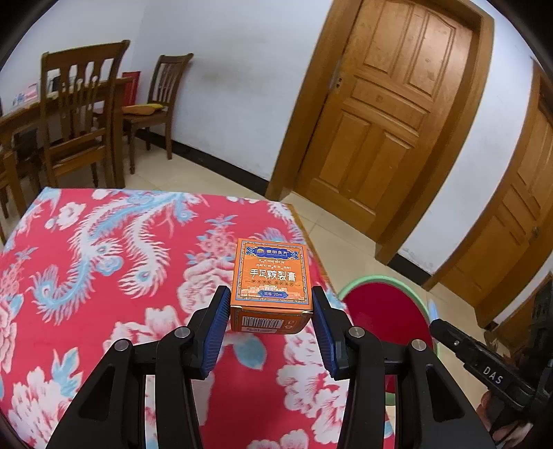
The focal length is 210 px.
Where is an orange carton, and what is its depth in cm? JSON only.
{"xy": [271, 283], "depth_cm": 11.1}
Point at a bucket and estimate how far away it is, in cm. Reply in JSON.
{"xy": [381, 304], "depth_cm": 39.7}
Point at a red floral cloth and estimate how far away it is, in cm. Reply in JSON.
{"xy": [99, 267], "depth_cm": 20.5}
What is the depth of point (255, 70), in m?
1.060
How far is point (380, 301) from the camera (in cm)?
39.3
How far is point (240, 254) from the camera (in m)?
0.121
